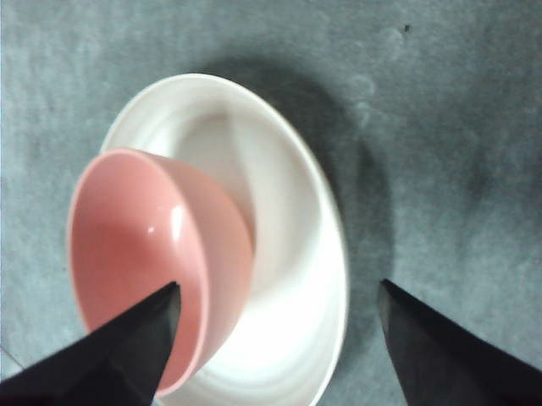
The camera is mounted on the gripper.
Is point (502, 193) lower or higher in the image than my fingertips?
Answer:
higher
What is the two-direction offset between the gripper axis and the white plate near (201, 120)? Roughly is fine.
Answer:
left by 5cm, then up by 3cm
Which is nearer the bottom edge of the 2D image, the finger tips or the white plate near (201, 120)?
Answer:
the finger tips
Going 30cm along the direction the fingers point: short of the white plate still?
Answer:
no
